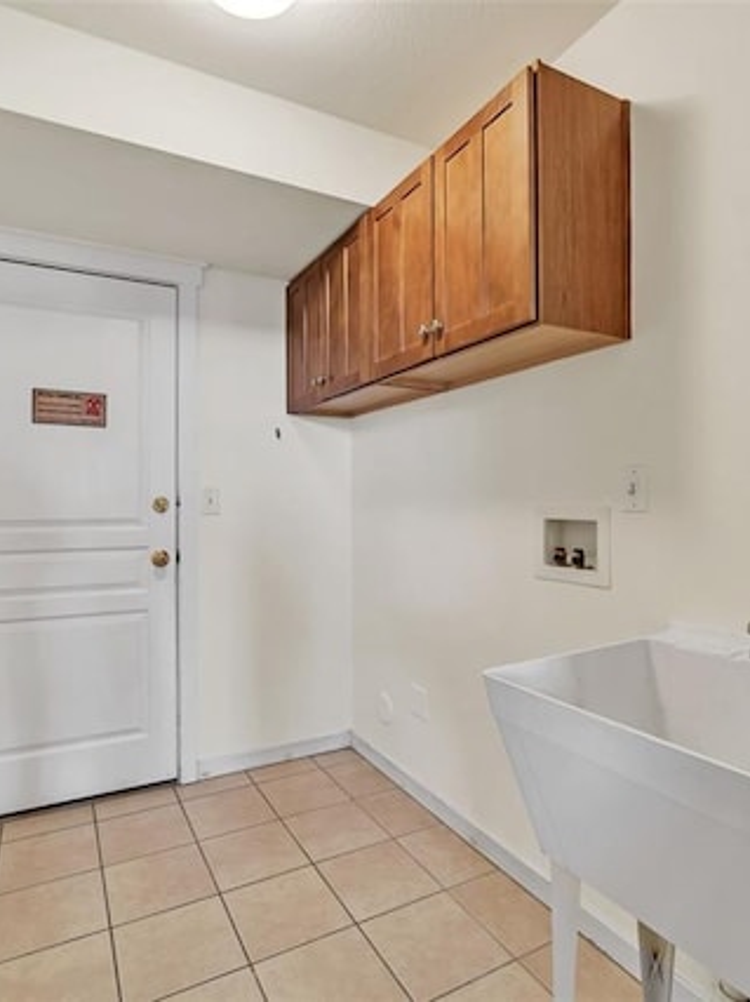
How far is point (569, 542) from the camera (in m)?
1.68
